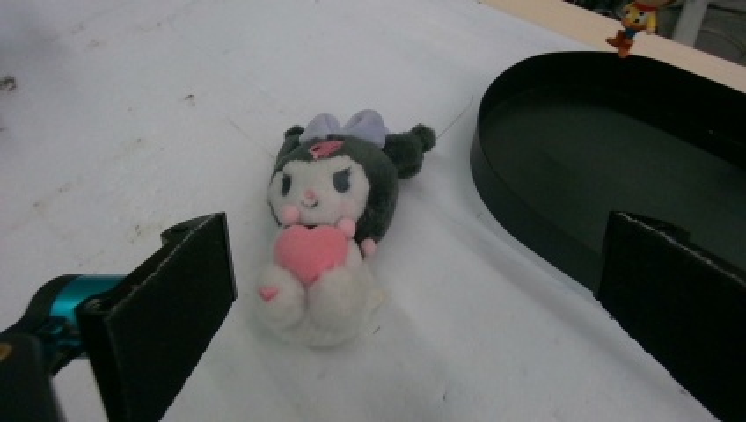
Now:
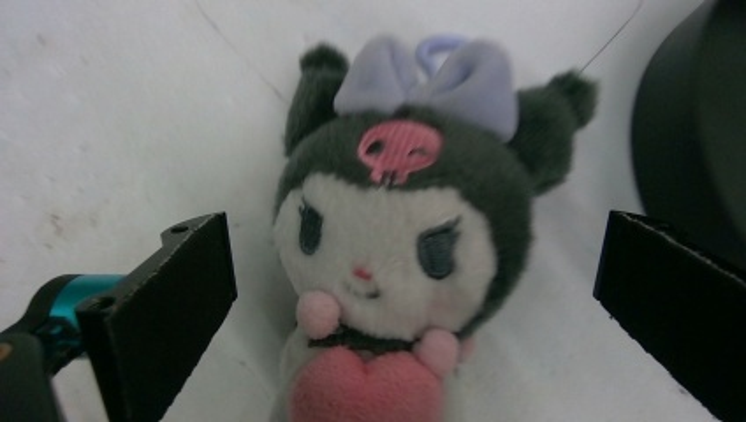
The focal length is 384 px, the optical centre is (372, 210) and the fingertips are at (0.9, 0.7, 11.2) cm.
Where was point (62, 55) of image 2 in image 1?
[150, 147]
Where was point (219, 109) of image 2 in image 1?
[237, 166]
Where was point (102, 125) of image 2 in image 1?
[170, 178]
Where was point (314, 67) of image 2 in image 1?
[291, 135]
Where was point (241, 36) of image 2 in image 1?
[252, 130]
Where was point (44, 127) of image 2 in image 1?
[136, 182]
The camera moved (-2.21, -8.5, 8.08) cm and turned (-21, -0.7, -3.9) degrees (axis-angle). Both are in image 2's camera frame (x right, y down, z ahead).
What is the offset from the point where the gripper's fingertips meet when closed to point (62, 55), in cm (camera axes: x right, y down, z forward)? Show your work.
Same point in image 1: (150, 147)
Lens distortion: small
Corrected for the turn = (150, 147) rotated by (21, 0.7, 3.9) degrees = (134, -32)
Disparity in y = -32 - 55 = -87 px
Pixels from centre = -32 - 210 = -242 px
Depth = (focal length × move down - pixels from centre × move ahead) / disparity = (384 × (-8.5) - (-242) × 8.08) / (-87) = (-3264 - (-1955.36)) / (-87) = -1308.64 / (-87) = 15.0 cm
Right of the camera ≈ -12.3 cm
Down from the camera ≈ -6.1 cm
From the fingertips = (right, down, depth) - fingertips = (-12.3, -6.1, 15.0) - (0.9, 0.7, 11.2) = (-13.2, -6.8, 3.8) cm
Is that point where the fingertips would close? no
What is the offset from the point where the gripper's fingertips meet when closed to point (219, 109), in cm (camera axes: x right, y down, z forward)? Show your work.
Same point in image 1: (237, 166)
Lens distortion: small
Corrected for the turn = (237, 166) rotated by (21, 0.7, 3.9) degrees = (235, 0)
Disparity in y = 0 - 109 = -109 px
Pixels from centre = 0 - 210 = -210 px
Depth = (focal length × move down - pixels from centre × move ahead) / disparity = (384 × (-8.5) - (-210) × 8.08) / (-109) = (-3264 - (-1696.8)) / (-109) = -1567.2 / (-109) = 14.4 cm
Right of the camera = (x - centre x) × depth / focal length = (219 - 372) × 14.4 / 384 = -5.7 cm
Down from the camera = (y - centre y) × depth / focal length = (109 - 210) × 14.4 / 384 = -3.8 cm
From the fingertips = (right, down, depth) - fingertips = (-5.7, -3.8, 14.4) - (0.9, 0.7, 11.2) = (-6.6, -4.5, 3.2) cm
Is that point where the fingertips would close? no
